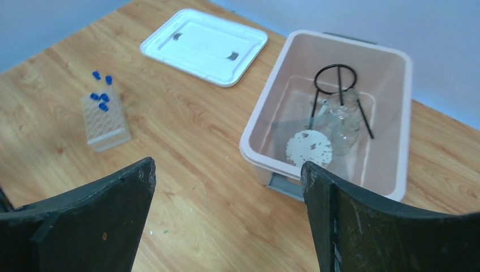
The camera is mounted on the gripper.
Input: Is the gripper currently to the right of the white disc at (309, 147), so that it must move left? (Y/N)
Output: N
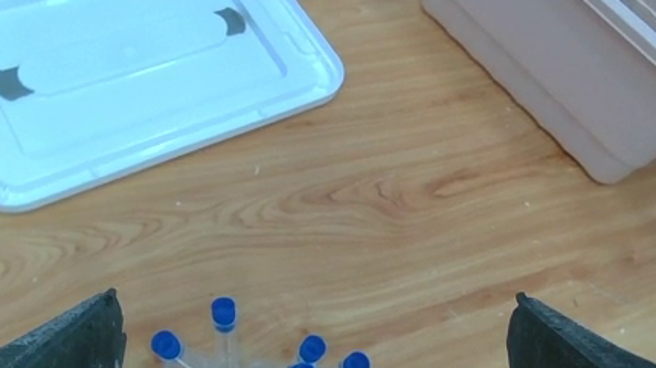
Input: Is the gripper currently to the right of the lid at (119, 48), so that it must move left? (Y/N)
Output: Y
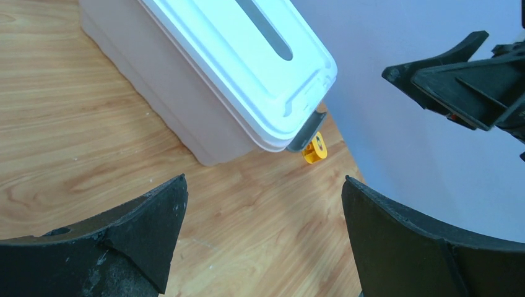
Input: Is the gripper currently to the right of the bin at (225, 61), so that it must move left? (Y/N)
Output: Y
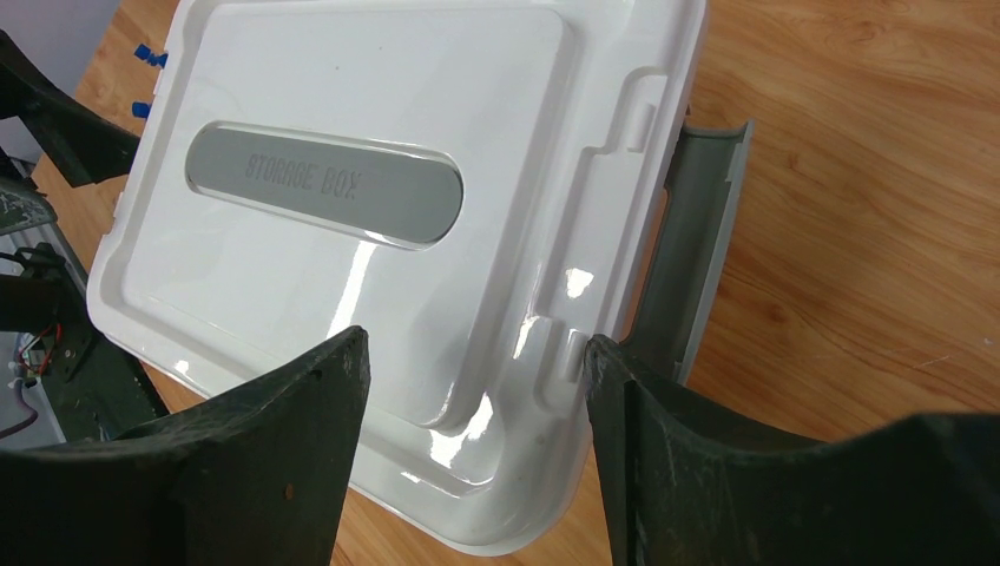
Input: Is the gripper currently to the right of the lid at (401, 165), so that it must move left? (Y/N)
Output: Y
